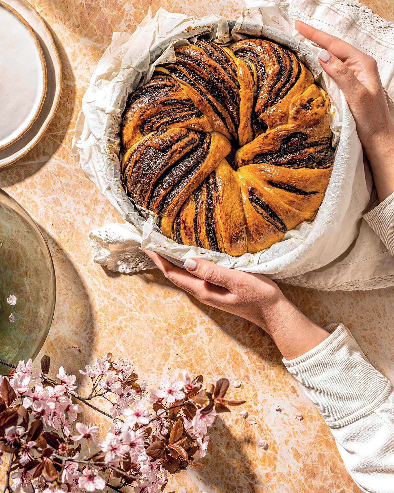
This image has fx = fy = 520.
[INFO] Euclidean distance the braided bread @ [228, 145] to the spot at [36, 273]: 25.6 centimeters
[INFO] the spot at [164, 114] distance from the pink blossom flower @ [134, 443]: 32.7 centimeters
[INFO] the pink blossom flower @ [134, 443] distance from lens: 45.8 centimeters
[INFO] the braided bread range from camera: 56.5 centimeters
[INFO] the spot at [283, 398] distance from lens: 66.5 centimeters
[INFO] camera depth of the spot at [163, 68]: 55.9 centimeters
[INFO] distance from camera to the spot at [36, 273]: 58.4 centimeters
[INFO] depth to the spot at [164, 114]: 54.9 centimeters
